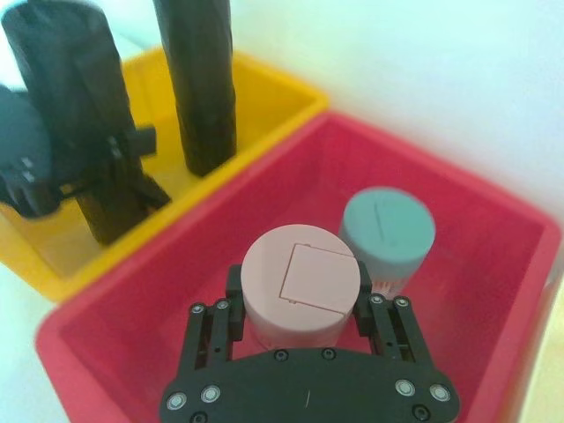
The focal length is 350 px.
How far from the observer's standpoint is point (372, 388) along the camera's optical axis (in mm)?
101

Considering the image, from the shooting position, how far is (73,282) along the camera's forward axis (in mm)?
172

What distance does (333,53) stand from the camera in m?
0.28

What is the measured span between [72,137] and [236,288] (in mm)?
117

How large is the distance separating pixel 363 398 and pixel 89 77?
0.17m

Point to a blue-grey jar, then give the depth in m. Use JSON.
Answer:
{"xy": [388, 229], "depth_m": 0.180}

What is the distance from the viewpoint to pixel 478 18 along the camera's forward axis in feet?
0.67

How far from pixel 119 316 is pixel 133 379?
0.154ft

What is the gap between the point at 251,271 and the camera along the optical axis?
5.88 inches

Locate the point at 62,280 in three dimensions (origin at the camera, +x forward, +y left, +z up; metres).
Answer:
(0.173, 0.112, -0.035)

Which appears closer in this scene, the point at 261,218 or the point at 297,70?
the point at 261,218

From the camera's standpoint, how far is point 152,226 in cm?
19.4

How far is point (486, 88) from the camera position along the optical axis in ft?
0.74

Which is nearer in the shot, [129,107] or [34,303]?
[129,107]

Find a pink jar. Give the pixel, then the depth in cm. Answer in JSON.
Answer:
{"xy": [304, 265], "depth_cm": 15.1}

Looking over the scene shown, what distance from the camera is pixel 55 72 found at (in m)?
0.15

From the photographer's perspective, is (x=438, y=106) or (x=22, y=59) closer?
(x=22, y=59)

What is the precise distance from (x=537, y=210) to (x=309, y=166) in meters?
0.16

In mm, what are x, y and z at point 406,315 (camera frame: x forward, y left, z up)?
(143, -51, -43)
